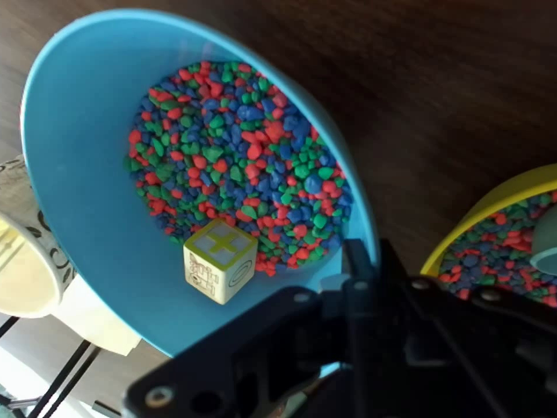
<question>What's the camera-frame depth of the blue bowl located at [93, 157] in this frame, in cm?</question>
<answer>23.3 cm or so.</answer>
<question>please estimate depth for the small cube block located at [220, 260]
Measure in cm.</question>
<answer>Estimated at 23.3 cm.</answer>
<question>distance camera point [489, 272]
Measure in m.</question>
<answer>Roughly 0.252 m.</answer>
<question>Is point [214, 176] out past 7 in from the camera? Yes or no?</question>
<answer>yes</answer>
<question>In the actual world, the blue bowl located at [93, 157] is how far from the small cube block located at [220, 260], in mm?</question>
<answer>They're about 88 mm apart.</answer>
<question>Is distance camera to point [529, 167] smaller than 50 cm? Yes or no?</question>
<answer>yes</answer>
